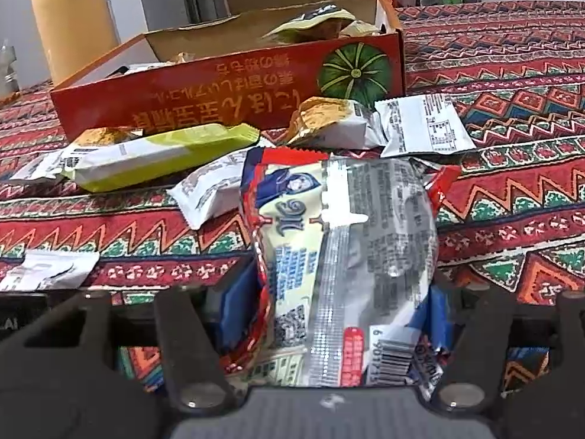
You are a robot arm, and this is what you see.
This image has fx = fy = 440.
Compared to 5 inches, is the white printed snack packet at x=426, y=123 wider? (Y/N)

N.

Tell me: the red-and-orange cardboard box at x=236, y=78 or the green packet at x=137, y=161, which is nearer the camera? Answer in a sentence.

Of the red-and-orange cardboard box at x=236, y=78 and the green packet at x=137, y=161, the one in front from the camera's view is the green packet.

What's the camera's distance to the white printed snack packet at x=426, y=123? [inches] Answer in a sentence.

The distance between the lens and the white printed snack packet at x=426, y=123 is 11.9 inches.

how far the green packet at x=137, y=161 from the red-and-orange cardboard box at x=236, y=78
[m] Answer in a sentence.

A straight line from the green packet at x=137, y=161 to the red-and-orange cardboard box at x=236, y=78 would be 0.104 meters long.

